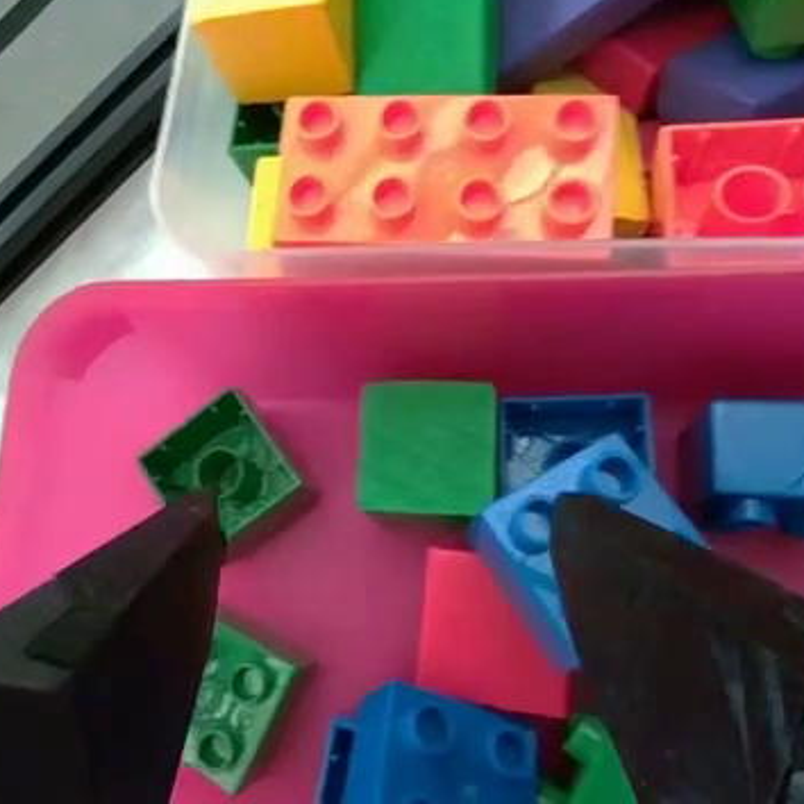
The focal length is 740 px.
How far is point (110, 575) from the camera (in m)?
0.078
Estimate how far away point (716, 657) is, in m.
0.068
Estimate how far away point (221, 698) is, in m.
0.168
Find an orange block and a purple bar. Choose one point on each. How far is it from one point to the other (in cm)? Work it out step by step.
Orange block: at (412, 169), depth ≈ 14.2 cm
Purple bar: at (725, 85), depth ≈ 15.0 cm
Offset across the image ≈ 6.9 cm
Depth offset = 15.0 − 14.2 = 0.8 cm
Total distance = √(offset across the image² + depth offset²) = √(6.9² + 0.8²) = 6.9 cm
